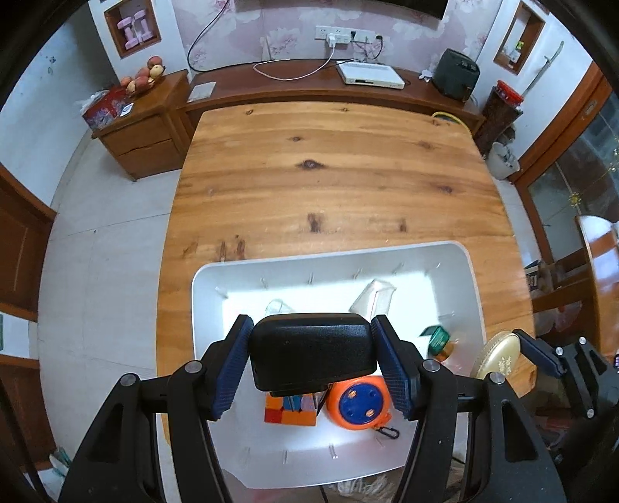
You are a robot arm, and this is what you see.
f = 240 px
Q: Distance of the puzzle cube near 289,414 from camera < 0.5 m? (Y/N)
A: Y
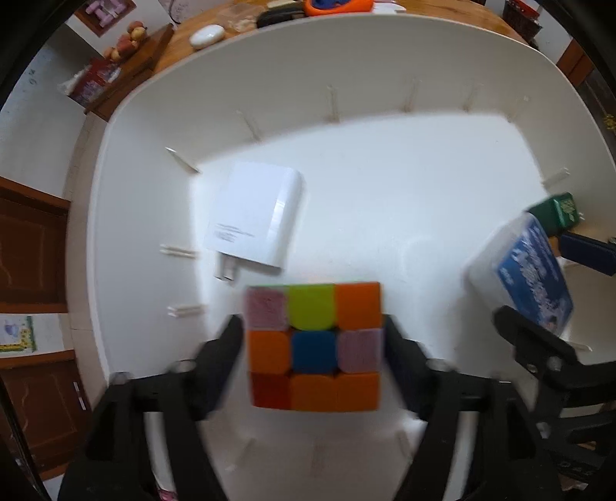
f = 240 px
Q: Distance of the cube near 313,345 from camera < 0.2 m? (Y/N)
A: Y
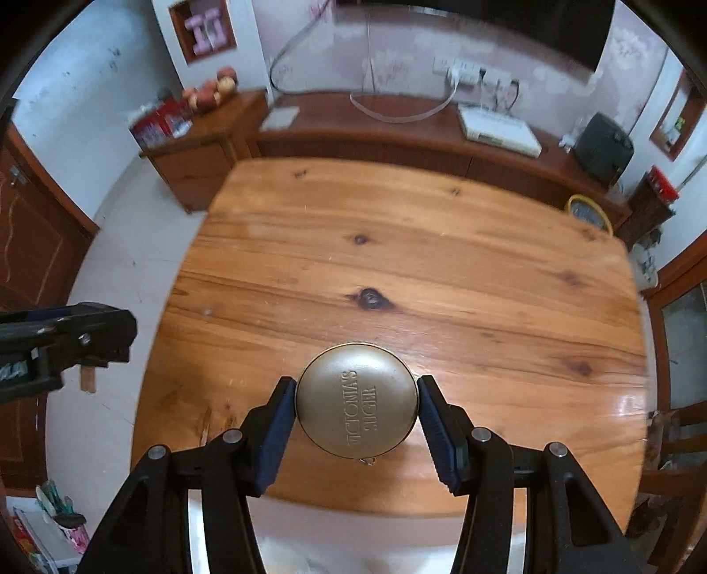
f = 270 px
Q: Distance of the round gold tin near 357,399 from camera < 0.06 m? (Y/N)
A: N
